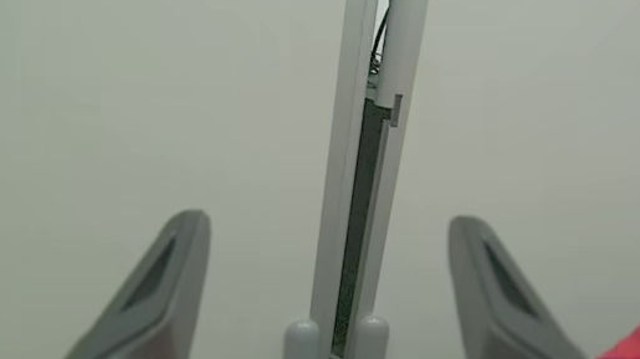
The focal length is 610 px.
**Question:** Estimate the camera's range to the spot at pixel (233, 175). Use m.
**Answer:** 0.603 meters

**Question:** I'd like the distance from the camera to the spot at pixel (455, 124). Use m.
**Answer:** 0.632 meters

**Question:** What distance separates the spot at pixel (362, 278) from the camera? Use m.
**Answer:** 0.676 meters

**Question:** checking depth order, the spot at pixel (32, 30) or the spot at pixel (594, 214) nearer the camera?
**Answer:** The spot at pixel (32, 30)

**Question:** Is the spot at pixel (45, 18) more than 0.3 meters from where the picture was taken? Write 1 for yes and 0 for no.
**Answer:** 1

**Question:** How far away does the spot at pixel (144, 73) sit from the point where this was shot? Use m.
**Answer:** 0.555 meters

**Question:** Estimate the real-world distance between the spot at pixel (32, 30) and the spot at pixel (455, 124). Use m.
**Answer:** 0.407 meters

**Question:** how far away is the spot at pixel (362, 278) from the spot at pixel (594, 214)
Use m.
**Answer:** 0.284 meters

